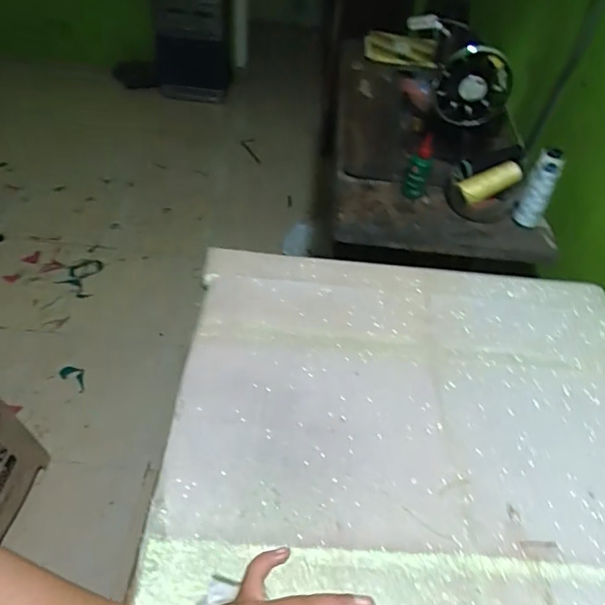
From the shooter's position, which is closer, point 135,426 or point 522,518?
point 522,518

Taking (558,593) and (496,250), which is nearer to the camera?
(558,593)

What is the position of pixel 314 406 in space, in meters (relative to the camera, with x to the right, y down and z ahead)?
(0.015, 0.126, 0.638)

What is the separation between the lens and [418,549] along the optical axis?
0.529m

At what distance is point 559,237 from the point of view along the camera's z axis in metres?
0.877

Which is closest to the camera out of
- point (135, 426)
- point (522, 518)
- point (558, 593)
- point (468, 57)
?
point (558, 593)

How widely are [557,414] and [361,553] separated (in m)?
0.305

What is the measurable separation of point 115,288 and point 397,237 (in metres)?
1.167

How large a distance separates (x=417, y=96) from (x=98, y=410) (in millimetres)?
1133

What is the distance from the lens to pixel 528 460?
605mm

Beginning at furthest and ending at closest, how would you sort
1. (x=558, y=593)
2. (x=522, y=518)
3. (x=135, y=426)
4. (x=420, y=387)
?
(x=135, y=426) → (x=420, y=387) → (x=522, y=518) → (x=558, y=593)

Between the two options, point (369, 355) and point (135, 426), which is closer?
point (369, 355)

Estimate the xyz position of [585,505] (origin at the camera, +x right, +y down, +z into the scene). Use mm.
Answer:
(307, 220, 569)

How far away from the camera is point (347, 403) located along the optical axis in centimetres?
64.4

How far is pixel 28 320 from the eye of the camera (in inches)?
64.01

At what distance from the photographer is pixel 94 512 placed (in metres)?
1.236

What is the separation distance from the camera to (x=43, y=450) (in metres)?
1.305

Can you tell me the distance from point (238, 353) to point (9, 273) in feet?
4.565

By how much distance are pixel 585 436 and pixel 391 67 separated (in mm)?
968

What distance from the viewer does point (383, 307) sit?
0.747 meters

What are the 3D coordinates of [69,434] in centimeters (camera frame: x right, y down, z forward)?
(-60.5, 34.3, 136.4)

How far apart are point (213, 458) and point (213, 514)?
60mm

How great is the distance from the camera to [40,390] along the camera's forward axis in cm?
144.4
